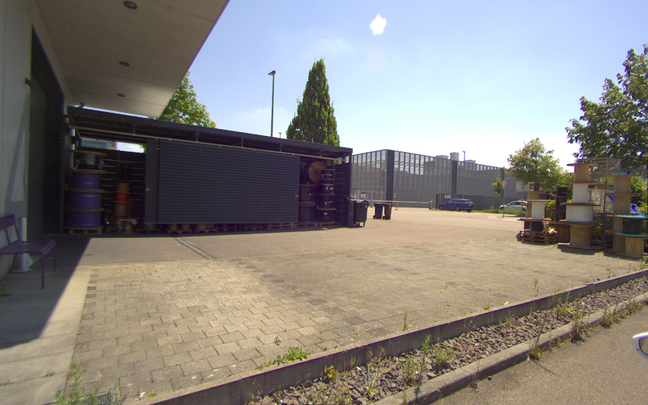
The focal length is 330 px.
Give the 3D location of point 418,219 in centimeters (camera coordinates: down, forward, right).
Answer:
(79, 1907, 530)

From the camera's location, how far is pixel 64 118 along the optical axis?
11.1 meters

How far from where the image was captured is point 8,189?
512 centimetres

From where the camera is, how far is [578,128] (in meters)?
20.6

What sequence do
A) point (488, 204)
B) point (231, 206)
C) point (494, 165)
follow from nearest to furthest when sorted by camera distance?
point (231, 206)
point (488, 204)
point (494, 165)

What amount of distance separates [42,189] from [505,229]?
17284 mm

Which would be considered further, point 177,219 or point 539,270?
point 177,219

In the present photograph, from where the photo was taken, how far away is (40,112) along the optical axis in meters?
9.57

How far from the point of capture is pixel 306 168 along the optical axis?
16.1 metres

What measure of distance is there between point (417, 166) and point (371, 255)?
176ft

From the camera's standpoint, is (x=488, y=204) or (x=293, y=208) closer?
(x=293, y=208)

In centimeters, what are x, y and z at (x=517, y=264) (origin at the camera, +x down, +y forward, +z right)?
(121, 703, 403)

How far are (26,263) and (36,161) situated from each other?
16.8 feet

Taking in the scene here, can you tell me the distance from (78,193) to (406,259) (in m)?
10.1

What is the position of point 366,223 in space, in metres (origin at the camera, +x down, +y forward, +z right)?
(0.86, 15.93, 1.91)

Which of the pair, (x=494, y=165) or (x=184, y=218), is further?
(x=494, y=165)

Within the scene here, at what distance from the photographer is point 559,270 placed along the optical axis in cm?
671

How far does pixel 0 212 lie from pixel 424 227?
1324cm

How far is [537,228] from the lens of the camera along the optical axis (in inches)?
459

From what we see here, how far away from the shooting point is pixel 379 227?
1427 cm

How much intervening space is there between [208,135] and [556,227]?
44.3ft

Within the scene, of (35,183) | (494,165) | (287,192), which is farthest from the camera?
(494,165)

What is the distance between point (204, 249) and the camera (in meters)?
7.83
